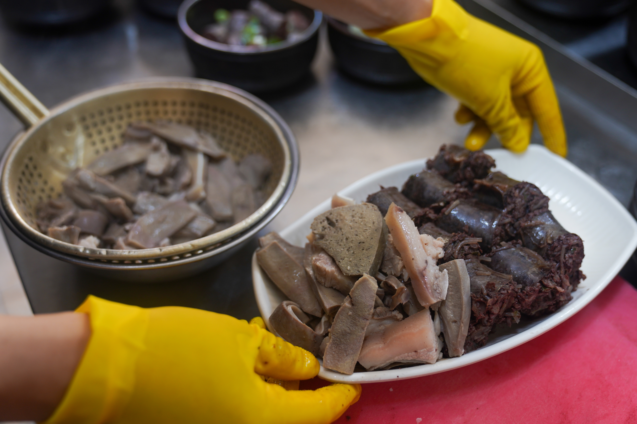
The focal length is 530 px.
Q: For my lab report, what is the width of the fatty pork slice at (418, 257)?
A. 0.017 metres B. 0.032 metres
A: B
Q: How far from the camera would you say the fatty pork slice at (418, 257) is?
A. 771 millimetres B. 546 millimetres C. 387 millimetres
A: C
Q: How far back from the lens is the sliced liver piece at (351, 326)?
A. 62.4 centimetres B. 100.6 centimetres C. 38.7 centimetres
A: C
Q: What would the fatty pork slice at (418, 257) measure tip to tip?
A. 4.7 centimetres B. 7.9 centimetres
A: B
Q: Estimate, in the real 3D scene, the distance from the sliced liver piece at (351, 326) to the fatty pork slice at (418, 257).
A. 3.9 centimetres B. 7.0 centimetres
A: B
